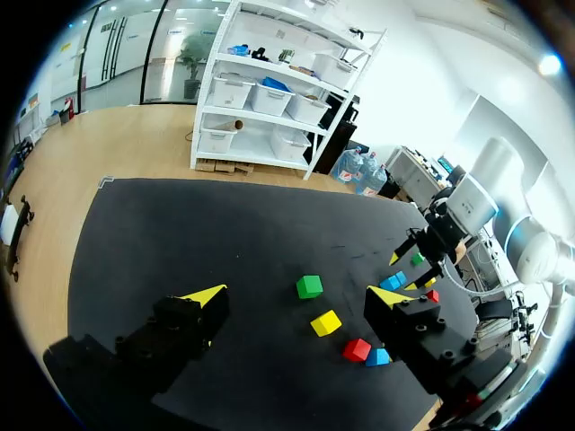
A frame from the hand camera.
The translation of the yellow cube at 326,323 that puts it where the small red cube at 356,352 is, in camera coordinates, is 5 centimetres right, 5 centimetres down and 2 centimetres back.
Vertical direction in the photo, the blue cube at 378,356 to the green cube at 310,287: up.
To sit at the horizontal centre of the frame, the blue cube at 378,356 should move left.
